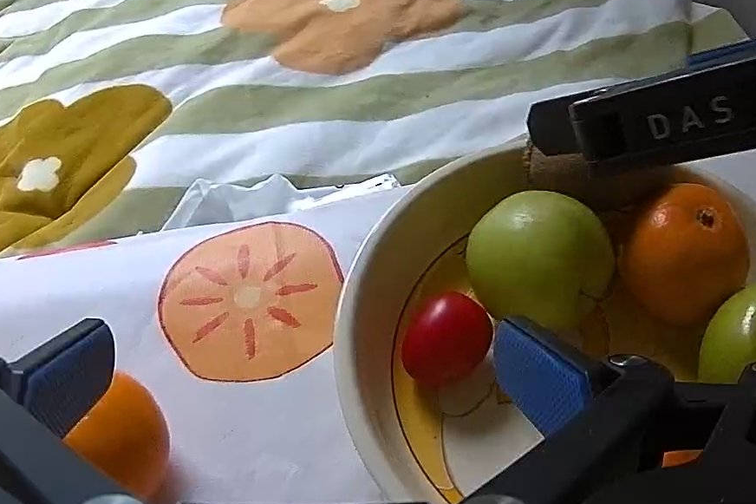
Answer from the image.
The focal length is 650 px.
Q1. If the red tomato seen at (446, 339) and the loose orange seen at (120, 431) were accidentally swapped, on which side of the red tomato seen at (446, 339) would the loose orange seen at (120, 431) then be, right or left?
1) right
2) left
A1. 1) right

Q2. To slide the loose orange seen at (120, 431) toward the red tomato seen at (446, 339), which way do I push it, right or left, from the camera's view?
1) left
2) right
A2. 2) right

